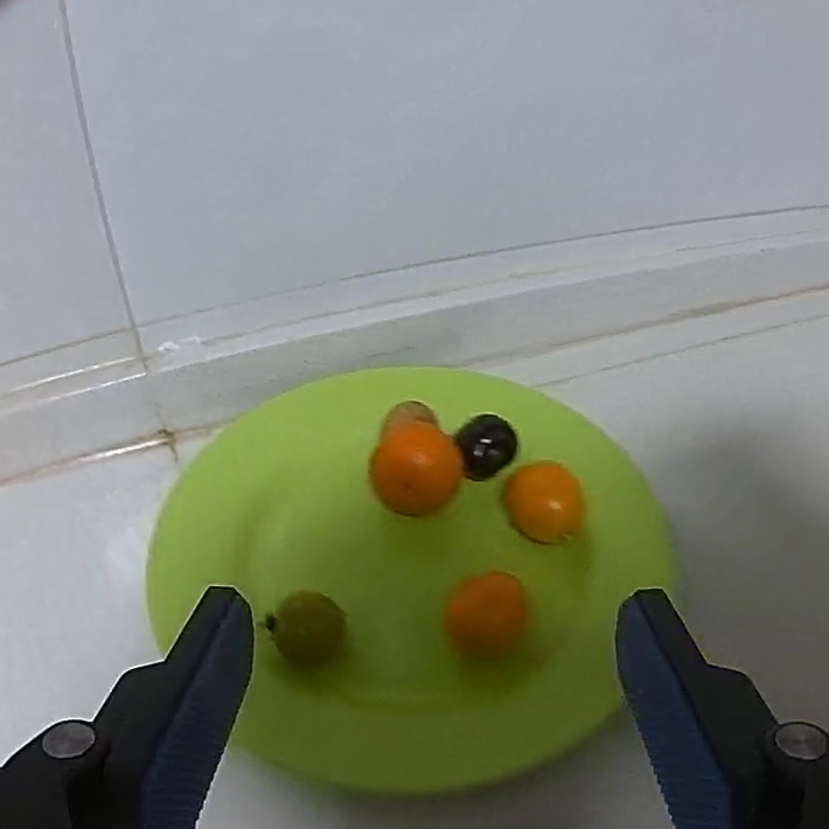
(1) Which side of the dark fruit at pixel (486, 445) is the midpoint between the green fruit at pixel (306, 626) and the dark fruit at pixel (486, 445), right or left?
Solution: left
(2) Is the dark fruit at pixel (486, 445)'s center x pixel coordinate greater than the green fruit at pixel (306, 626)'s?
Solution: yes
(3) To move the green plate at pixel (208, 547) to the centre of the picture, should it be slid left or right?
Solution: right
